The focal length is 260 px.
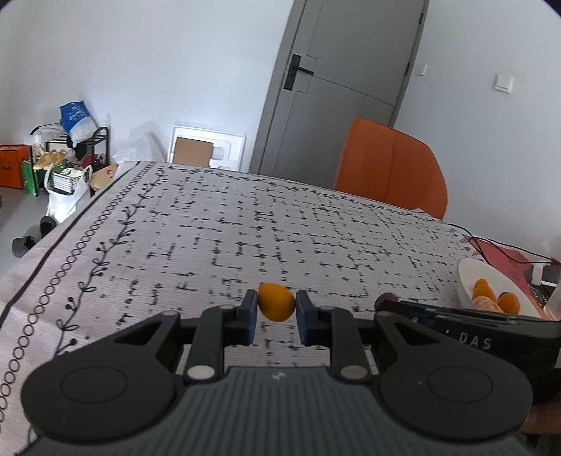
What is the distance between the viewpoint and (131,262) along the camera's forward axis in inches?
8.11

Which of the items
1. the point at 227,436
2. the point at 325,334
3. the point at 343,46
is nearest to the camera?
the point at 227,436

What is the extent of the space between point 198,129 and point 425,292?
152.9cm

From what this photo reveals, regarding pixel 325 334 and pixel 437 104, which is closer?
pixel 325 334

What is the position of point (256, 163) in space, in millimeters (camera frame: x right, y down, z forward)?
(-142, -452, 1635)

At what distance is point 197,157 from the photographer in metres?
1.506

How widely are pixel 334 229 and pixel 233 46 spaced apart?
4.670 ft

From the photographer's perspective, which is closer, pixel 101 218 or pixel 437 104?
pixel 101 218

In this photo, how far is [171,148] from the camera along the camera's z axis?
1.468 meters

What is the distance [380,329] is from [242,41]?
162.3 centimetres

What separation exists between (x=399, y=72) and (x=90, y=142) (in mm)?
2028

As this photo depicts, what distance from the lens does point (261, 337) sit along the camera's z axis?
0.184 metres

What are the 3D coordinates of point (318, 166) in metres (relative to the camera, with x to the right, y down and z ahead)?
(0.270, -0.451, 1.683)

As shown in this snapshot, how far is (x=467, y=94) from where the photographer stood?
906 mm

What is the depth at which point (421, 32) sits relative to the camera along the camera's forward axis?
1.166m

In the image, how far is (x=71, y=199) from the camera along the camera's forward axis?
1113 millimetres

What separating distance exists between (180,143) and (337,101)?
100.8cm

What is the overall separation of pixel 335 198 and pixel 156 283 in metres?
0.347

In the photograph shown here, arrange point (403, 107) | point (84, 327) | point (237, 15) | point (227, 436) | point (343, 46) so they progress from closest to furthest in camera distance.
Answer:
point (227, 436)
point (84, 327)
point (237, 15)
point (343, 46)
point (403, 107)

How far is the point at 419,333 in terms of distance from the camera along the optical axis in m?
0.076

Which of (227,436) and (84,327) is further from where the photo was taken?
(84,327)

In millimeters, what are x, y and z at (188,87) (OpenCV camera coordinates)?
(-538, -881, 1319)

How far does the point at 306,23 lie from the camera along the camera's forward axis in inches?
45.69
